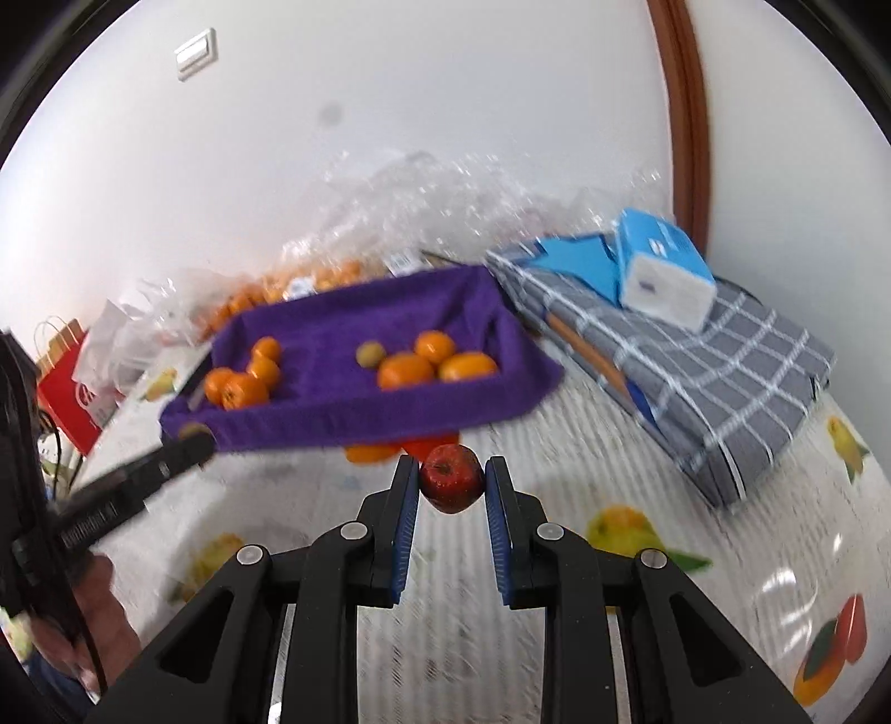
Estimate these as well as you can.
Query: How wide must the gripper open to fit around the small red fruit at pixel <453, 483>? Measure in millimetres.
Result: 22
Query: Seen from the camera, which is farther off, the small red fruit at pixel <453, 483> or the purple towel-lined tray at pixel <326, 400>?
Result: purple towel-lined tray
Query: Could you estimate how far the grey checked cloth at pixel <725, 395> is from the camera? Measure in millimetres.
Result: 179
